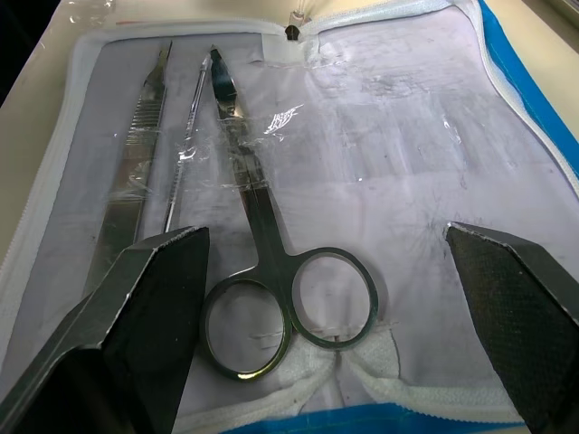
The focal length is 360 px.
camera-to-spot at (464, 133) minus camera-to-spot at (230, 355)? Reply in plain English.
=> Measured from the camera, the spot at (464, 133) sits behind the spot at (230, 355) by 3.8 centimetres.
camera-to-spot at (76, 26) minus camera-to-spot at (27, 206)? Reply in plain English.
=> Measured from the camera, the spot at (76, 26) sits behind the spot at (27, 206) by 6.7 centimetres.
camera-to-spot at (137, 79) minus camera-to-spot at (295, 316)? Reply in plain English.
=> Measured from the camera, the spot at (137, 79) sits behind the spot at (295, 316) by 5.6 centimetres.
